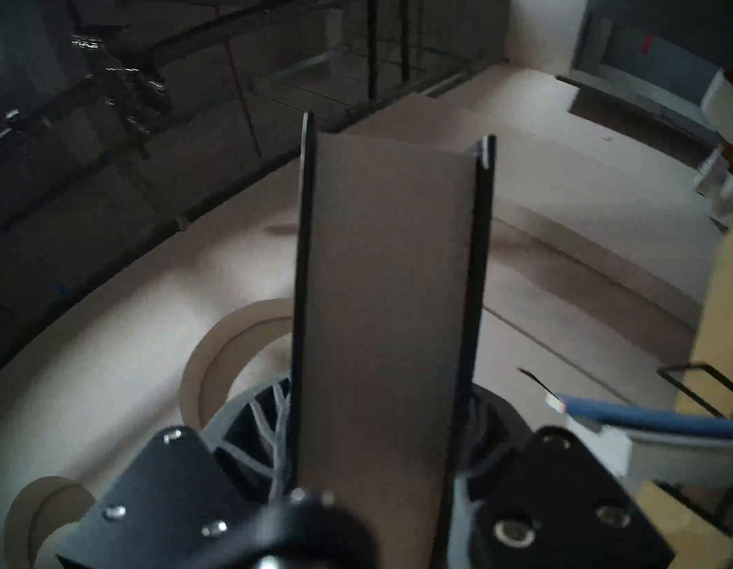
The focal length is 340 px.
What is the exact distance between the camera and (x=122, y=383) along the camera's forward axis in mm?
1460

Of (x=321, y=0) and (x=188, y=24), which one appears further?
(x=321, y=0)

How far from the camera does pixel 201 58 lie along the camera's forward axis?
1886 mm

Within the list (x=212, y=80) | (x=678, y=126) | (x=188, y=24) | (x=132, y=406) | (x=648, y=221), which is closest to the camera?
(x=132, y=406)

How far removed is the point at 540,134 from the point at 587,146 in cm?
42.6

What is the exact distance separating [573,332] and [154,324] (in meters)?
2.16

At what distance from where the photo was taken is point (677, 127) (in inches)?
96.41

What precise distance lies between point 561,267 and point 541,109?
2.13 meters

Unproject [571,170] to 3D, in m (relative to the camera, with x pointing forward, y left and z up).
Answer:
(2.153, -1.406, 0.779)

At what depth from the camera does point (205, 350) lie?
1.63 meters

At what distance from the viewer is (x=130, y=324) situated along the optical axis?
1657 millimetres

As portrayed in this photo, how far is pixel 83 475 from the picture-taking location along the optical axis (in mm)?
1202

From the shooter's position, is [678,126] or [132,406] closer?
[132,406]

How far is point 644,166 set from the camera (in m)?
2.48

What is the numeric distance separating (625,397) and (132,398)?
229.9 cm

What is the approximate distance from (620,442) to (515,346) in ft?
4.33

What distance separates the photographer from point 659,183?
2333 millimetres

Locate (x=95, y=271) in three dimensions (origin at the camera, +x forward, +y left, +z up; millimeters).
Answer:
(1812, 1597, 72)

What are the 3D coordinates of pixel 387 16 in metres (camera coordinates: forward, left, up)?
(3.368, -0.220, 2.961)

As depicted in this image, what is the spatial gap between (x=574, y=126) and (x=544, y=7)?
1595 millimetres

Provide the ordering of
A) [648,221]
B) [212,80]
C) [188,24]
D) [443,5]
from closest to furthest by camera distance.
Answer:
[188,24]
[648,221]
[212,80]
[443,5]

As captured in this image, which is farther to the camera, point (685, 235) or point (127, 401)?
point (685, 235)

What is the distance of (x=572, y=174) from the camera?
212.6cm
